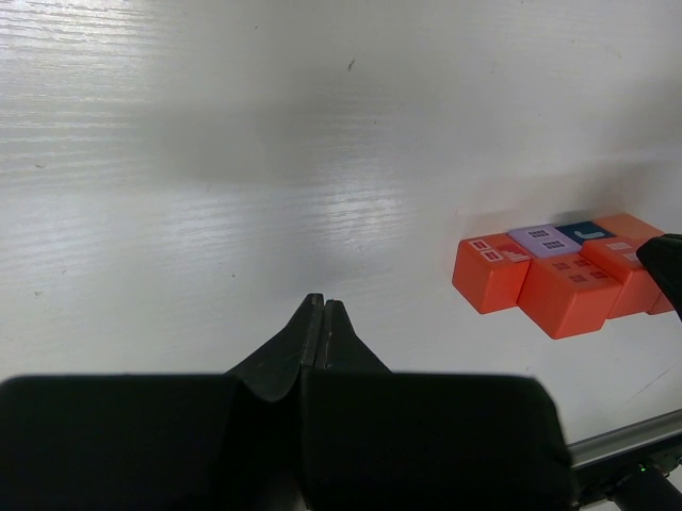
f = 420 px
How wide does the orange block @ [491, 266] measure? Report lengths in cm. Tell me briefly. Around 3.6 centimetres, I'd say.
